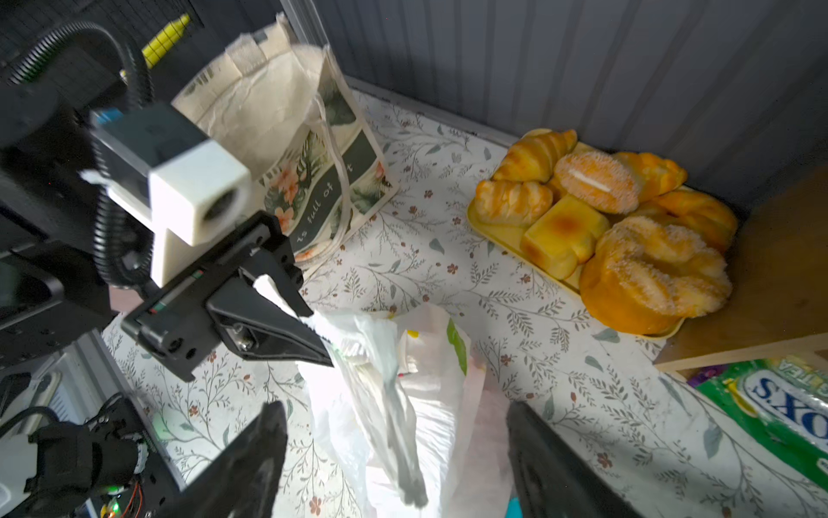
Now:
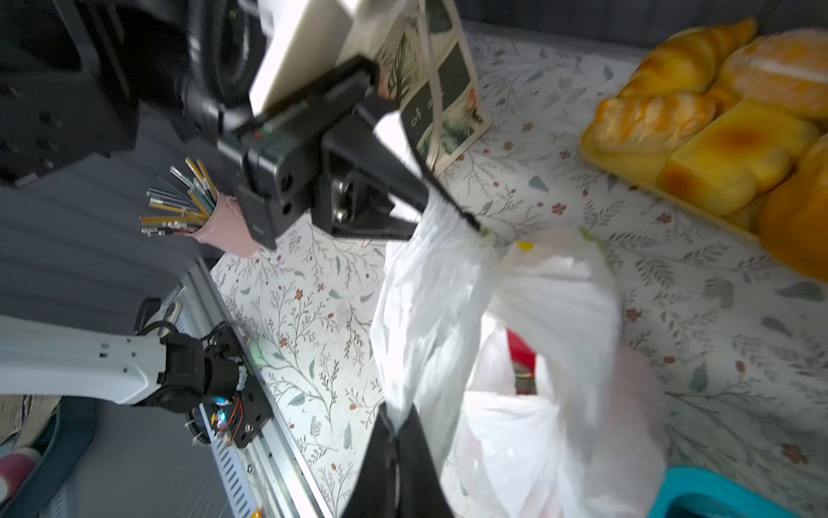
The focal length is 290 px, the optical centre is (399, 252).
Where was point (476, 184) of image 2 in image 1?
[387, 243]
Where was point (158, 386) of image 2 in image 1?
[26, 495]
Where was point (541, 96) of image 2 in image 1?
[439, 167]
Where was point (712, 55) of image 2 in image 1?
[549, 156]
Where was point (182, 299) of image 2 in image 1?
[62, 368]
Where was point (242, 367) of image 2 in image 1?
[142, 445]
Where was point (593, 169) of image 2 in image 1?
[477, 236]
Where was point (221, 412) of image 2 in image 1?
[114, 502]
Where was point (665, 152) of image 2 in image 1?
[524, 226]
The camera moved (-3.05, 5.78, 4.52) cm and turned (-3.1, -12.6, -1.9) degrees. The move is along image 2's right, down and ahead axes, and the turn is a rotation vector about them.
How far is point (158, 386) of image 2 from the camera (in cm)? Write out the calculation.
Match in image 1: (26, 495)
Lens distortion: small, but non-square pixels can throw off triangulation
Estimated depth ≈ 35.9 cm
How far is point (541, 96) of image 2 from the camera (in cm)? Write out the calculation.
Match in image 1: (439, 167)
Lens distortion: small, but non-square pixels can throw off triangulation
Estimated depth ≈ 45.6 cm
